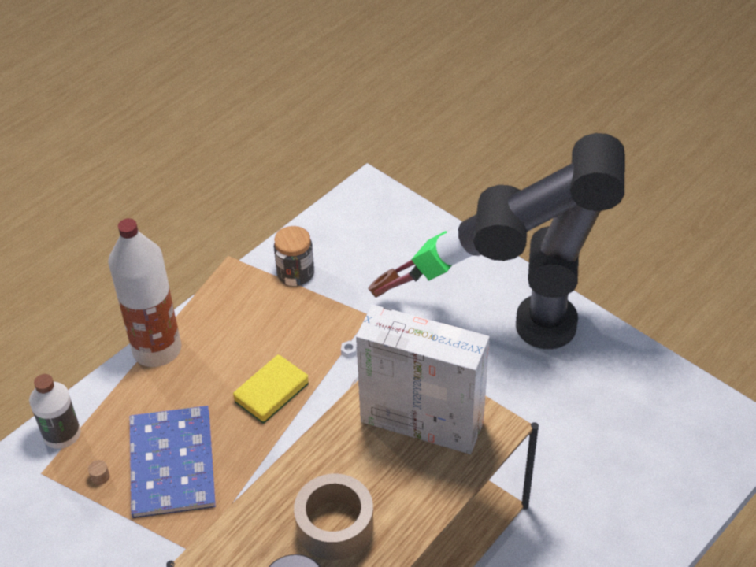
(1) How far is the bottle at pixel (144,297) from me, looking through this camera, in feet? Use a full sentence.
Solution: The bottle at pixel (144,297) appears at a camera distance of 6.9 ft.
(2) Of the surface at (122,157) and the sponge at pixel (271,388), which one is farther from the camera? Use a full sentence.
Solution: Of the sponge at pixel (271,388) and the surface at (122,157), the one with the larger depth is the surface at (122,157).
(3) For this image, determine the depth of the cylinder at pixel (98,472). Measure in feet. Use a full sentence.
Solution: The estimated depth of the cylinder at pixel (98,472) from the camera is 6.8 ft.
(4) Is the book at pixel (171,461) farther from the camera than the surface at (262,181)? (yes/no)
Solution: no
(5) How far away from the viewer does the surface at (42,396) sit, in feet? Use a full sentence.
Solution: The distance between the lens and the surface at (42,396) is 6.7 ft.
